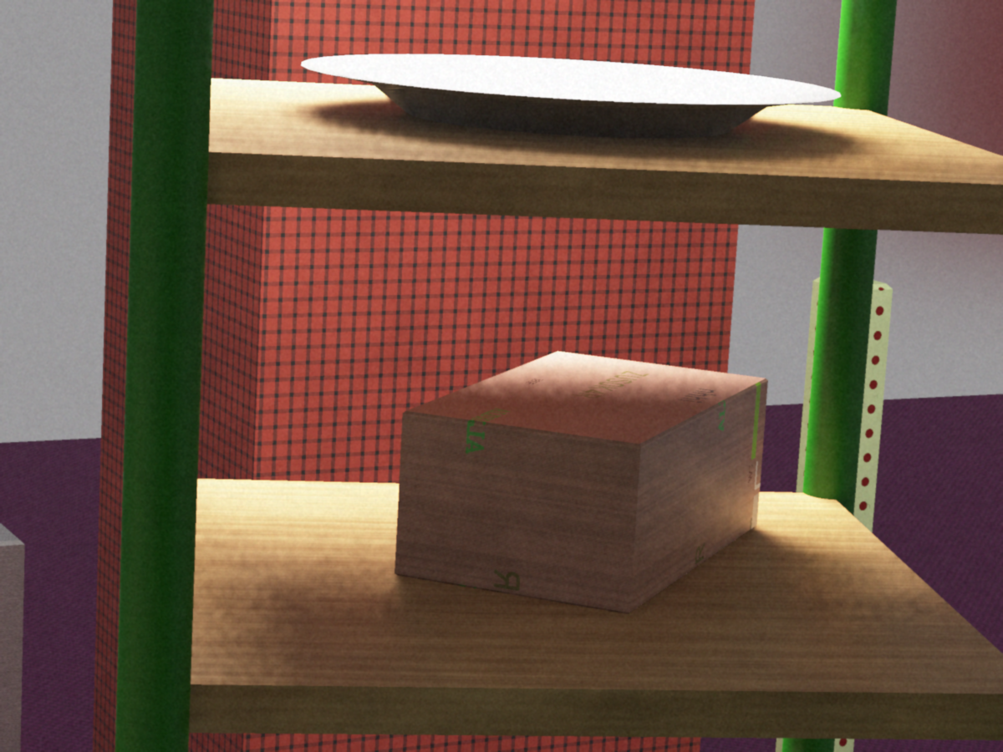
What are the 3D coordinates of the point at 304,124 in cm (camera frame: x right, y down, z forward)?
(-6.1, -7.8, 78.9)

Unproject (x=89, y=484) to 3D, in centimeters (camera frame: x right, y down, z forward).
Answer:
(-80.1, 21.1, 497.3)

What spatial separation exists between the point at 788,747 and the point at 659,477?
0.757 ft

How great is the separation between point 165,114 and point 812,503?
1.277ft

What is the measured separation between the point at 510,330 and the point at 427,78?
115.5 cm

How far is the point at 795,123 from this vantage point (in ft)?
2.94

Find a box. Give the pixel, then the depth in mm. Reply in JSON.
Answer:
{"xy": [579, 479], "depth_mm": 822}

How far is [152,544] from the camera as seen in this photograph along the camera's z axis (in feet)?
2.32

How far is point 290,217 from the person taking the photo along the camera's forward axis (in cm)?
193.7

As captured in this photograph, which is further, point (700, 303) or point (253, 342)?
point (700, 303)

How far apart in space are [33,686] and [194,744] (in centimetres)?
169.3

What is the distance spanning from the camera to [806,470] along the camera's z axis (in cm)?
100.3

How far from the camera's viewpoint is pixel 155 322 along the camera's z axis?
696 mm

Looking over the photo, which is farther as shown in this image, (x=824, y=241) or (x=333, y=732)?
(x=824, y=241)

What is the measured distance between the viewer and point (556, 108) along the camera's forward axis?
789mm

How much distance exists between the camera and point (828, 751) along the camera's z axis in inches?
40.18

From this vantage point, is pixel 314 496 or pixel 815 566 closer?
pixel 815 566

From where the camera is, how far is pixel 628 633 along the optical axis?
802 millimetres
